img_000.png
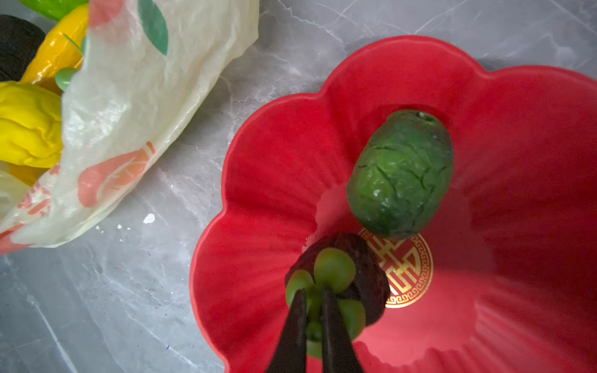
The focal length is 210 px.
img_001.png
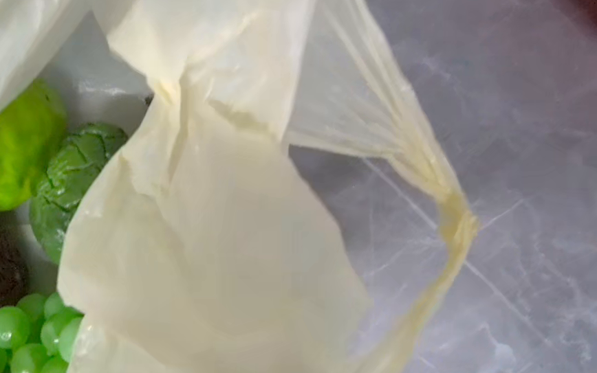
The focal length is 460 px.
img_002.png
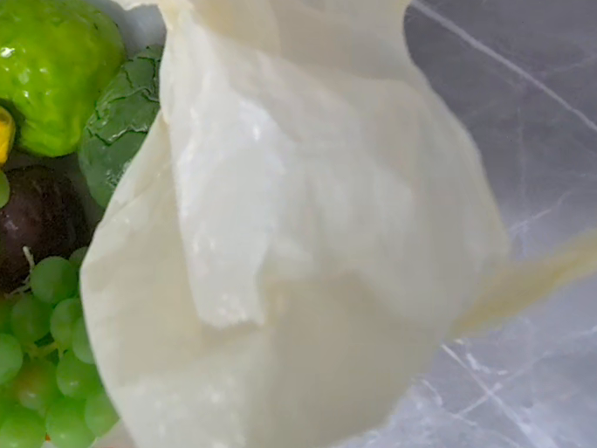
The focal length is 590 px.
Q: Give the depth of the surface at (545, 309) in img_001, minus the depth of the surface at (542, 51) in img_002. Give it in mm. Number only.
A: 38
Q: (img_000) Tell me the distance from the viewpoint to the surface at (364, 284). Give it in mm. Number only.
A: 108
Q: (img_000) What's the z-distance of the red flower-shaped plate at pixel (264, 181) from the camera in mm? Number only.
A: 145
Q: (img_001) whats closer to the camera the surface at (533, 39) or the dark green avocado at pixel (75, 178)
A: dark green avocado at pixel (75, 178)
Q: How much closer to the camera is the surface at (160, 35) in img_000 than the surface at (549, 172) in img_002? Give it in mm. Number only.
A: 144
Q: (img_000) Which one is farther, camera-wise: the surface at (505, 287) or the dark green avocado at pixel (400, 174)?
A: surface at (505, 287)
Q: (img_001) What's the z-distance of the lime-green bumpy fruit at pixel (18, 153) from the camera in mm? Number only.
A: 198
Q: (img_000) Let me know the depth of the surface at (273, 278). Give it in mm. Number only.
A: 160
